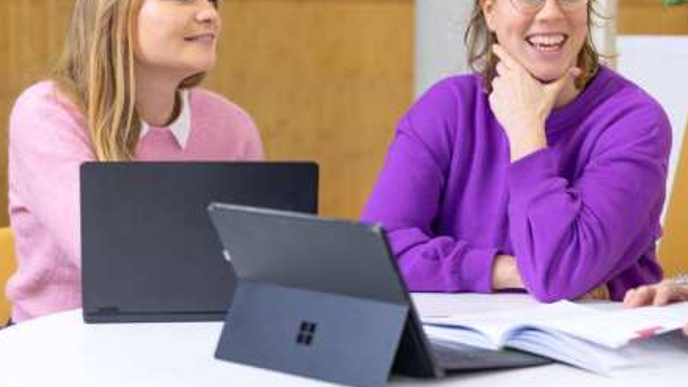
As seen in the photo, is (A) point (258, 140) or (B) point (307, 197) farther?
(A) point (258, 140)

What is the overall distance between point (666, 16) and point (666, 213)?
3222 millimetres

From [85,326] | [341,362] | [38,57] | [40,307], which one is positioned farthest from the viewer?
[38,57]

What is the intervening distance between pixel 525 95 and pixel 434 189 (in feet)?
0.69

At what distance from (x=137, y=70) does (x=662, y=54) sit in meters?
1.78

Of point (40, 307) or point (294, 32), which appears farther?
point (294, 32)

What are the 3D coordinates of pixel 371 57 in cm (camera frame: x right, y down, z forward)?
(10, -51, 617)

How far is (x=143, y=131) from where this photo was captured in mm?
2550

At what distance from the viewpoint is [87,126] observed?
2482mm

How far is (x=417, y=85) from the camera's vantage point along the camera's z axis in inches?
171

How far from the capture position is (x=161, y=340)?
6.27 ft

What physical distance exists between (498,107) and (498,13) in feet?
0.48

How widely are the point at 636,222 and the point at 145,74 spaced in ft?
2.66

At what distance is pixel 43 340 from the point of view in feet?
6.34

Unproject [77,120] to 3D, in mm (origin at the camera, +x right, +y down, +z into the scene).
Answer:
(-395, -109, 2475)

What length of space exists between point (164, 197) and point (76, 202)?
43cm

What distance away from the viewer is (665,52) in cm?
395

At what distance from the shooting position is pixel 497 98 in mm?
2454

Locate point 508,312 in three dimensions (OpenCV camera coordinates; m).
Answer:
(0.21, 0.15, 2.05)

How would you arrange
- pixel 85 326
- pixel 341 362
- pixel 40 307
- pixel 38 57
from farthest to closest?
pixel 38 57 → pixel 40 307 → pixel 85 326 → pixel 341 362

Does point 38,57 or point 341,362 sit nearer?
point 341,362

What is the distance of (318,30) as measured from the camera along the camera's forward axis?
19.8ft

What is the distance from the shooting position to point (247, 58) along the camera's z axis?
5928mm
